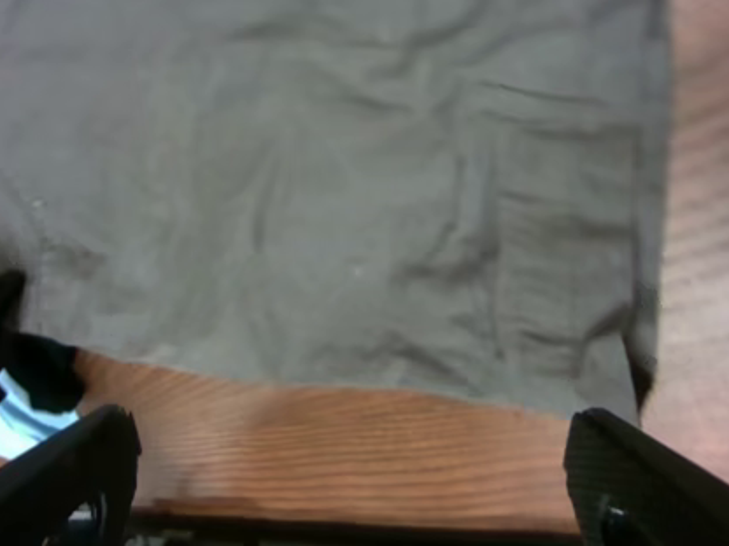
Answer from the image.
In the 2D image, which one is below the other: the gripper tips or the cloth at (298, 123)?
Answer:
the gripper tips
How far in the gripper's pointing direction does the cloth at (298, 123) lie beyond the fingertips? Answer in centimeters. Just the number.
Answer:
19.1
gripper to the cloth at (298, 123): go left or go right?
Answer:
left
